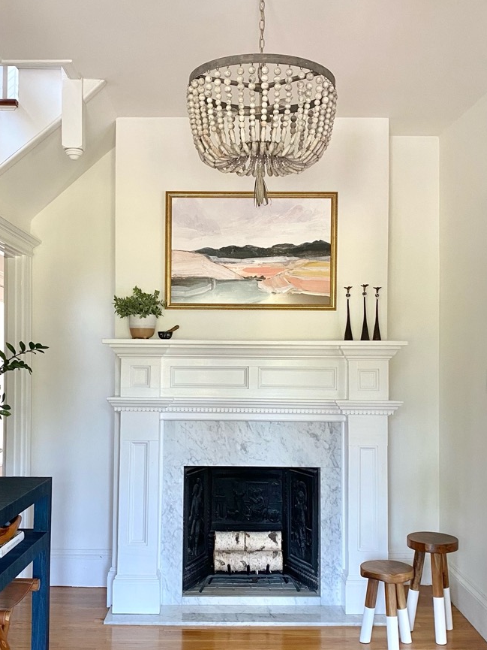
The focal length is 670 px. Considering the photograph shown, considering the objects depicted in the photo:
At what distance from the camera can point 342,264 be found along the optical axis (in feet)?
13.5

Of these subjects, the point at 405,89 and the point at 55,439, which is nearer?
the point at 405,89

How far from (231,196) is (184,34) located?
3.96ft

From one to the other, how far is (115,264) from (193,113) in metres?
1.93

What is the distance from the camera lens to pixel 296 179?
13.4 ft

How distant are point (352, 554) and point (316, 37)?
273 cm

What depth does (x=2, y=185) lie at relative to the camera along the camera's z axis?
3.60 meters

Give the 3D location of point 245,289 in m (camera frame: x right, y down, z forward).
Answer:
(0.01, -0.21, 4.07)

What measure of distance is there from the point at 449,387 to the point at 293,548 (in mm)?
1391

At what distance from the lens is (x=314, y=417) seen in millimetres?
3957

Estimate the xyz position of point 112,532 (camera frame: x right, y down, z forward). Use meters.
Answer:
(-0.81, 1.28, 4.07)

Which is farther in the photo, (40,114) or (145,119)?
(145,119)

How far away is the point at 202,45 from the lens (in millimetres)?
3124

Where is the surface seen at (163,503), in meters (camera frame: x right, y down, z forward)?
(-0.47, 1.05, 3.91)

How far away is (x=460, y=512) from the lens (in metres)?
3.95

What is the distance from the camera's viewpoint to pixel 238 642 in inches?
134

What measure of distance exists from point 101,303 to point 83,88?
143 centimetres

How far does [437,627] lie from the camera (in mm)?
3403

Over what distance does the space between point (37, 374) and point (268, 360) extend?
1.56m

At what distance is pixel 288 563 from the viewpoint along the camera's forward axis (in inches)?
165
